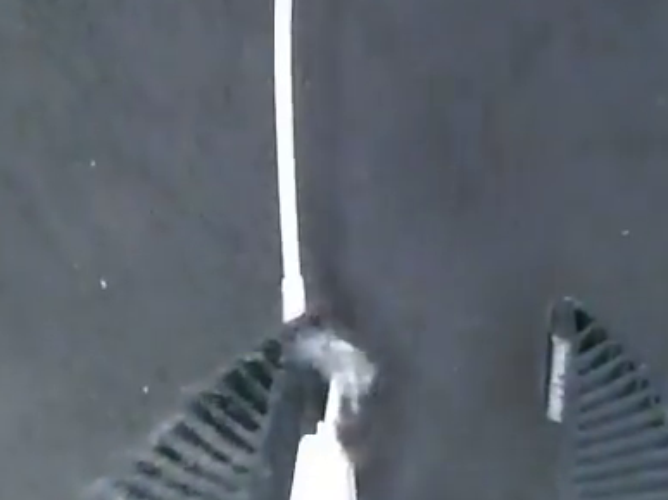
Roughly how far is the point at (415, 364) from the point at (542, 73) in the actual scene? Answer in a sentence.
Going straight from the point at (415, 364) to the point at (542, 73) covers 2.8 inches.

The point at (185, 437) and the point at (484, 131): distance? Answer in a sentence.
Measured in 3D, the distance from the point at (185, 437) to the point at (484, 131) is 3.8 inches.

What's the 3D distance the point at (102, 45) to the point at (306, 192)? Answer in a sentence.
The vector from the point at (102, 45) to the point at (306, 192) has a length of 2.0 inches.

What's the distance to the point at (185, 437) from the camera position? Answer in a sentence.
The picture puts the point at (185, 437) at a depth of 4.1 inches.

